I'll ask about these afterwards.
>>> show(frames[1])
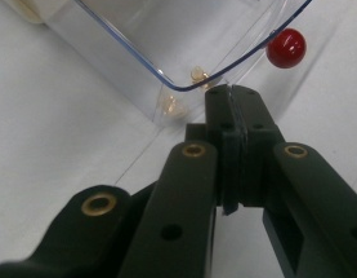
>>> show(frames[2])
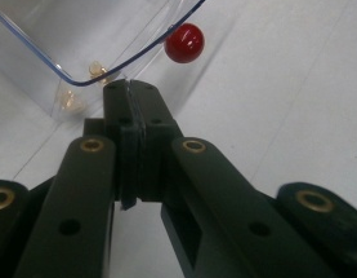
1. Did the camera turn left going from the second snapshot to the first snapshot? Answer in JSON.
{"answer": "yes"}
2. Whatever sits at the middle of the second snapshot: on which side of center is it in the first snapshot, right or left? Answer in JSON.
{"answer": "right"}
